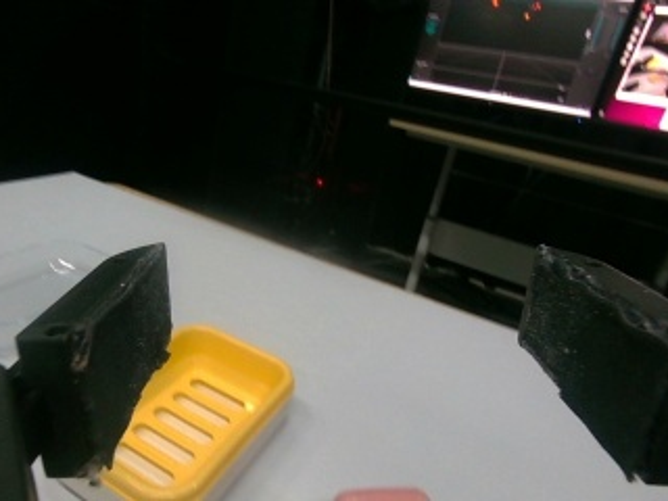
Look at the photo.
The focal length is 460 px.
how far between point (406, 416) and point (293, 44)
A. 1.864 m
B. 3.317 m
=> A.
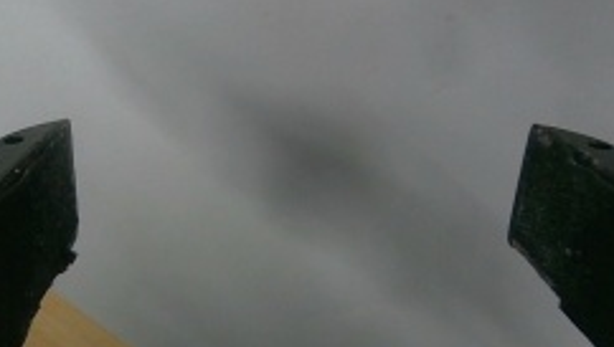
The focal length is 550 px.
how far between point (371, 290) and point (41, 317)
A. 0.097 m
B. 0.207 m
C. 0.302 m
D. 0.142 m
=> A.
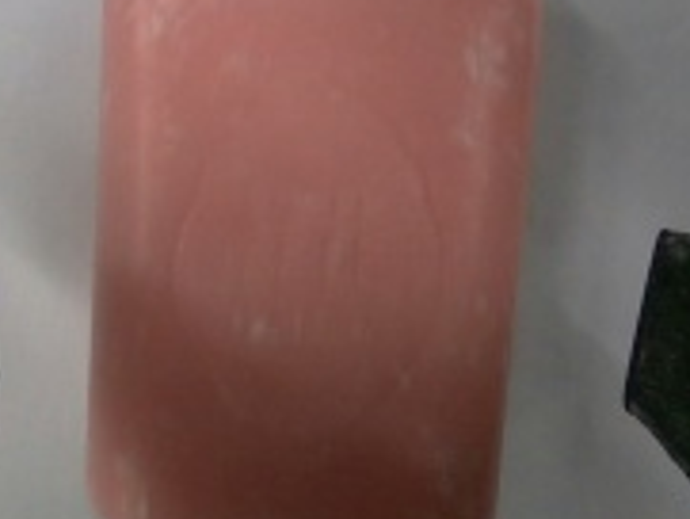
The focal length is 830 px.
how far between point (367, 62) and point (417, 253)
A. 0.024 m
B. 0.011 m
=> A.
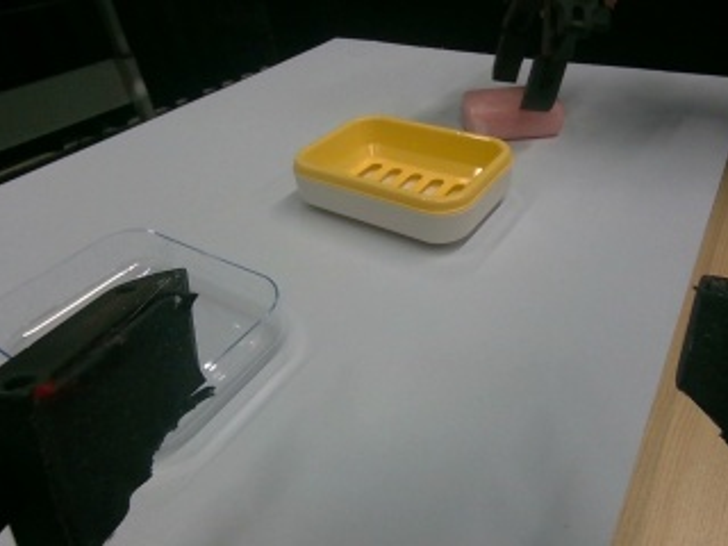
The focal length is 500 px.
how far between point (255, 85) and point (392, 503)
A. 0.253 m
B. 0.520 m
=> B.
